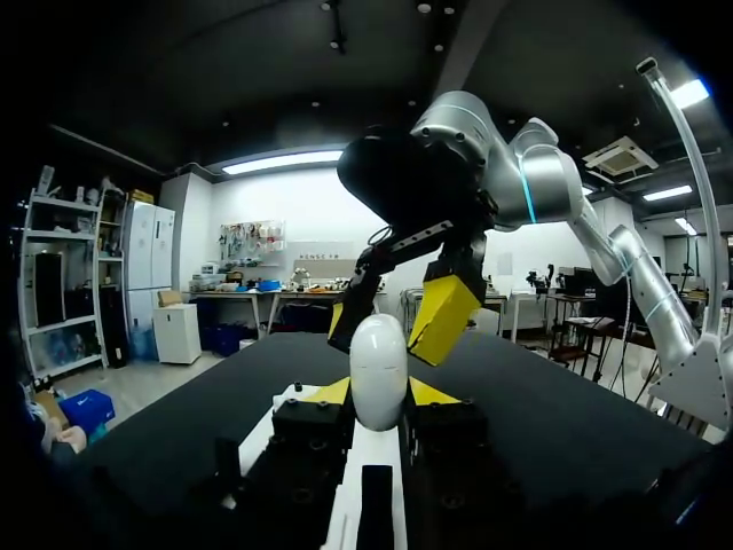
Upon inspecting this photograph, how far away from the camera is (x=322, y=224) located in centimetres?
309.3

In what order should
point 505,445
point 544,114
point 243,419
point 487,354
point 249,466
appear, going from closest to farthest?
point 249,466
point 505,445
point 243,419
point 487,354
point 544,114

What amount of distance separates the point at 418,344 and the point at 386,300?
2.964 m

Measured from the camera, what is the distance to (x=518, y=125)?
2.572m

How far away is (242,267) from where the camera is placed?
3055 mm

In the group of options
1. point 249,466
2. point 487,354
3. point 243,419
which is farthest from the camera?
point 487,354

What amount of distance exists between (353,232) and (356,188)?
3.022 metres

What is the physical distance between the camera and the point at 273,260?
120.72 inches

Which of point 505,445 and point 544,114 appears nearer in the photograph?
point 505,445

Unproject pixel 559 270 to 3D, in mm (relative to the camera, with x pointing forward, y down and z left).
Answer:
(3084, -278, -2786)

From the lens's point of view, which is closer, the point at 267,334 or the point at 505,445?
the point at 505,445

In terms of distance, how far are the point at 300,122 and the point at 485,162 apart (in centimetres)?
345.2

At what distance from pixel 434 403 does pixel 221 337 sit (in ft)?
9.714

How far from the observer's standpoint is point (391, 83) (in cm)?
213.1

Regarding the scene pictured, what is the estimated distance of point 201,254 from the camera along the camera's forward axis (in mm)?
2919

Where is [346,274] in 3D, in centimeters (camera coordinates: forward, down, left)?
(304.3, -17.9, 46.8)

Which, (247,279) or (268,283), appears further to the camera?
(247,279)

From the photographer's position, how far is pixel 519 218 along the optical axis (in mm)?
274

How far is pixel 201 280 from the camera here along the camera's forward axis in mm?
2541

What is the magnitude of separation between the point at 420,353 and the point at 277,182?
3714 millimetres

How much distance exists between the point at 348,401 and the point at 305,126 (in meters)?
3.618

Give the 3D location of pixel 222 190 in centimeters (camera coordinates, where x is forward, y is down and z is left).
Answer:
(303.9, -157.9, 259.2)

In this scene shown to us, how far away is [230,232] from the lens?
304.0 cm
